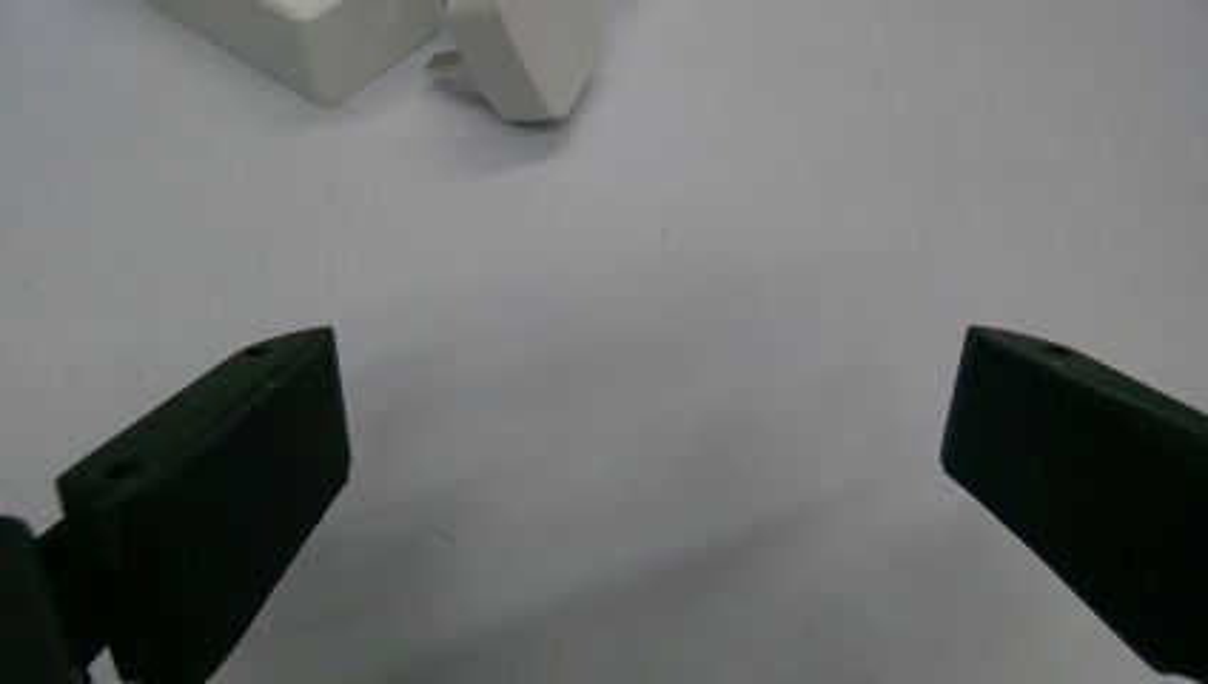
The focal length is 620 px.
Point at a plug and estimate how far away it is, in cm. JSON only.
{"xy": [525, 52], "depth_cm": 13.9}
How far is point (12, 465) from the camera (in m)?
0.11
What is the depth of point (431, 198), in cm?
14.5
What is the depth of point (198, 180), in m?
0.14
